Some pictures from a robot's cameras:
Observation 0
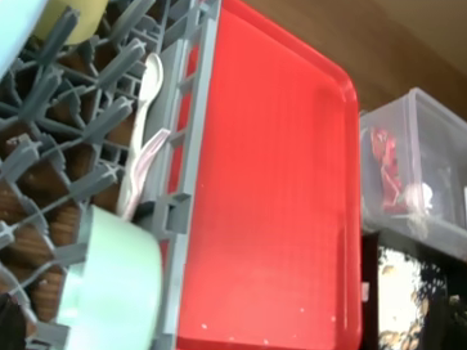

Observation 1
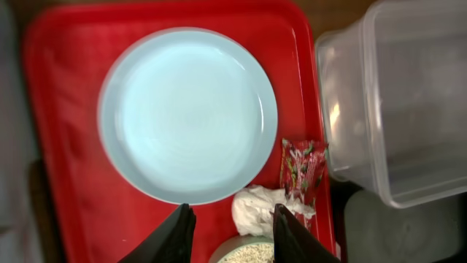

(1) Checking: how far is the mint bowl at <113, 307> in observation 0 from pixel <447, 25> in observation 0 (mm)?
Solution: 839 millimeters.
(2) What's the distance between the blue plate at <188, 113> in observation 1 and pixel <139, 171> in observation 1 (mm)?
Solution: 83 millimeters.
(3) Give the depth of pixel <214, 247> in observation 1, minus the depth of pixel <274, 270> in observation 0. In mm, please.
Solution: -184 millimeters.
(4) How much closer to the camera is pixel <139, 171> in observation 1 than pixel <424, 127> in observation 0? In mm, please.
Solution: 385 millimeters.
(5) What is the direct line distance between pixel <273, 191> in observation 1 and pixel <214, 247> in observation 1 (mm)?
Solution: 98 millimeters.
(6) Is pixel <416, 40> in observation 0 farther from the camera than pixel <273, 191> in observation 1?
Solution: Yep.
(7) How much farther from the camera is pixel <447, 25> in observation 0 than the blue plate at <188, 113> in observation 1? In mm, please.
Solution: 544 millimeters.
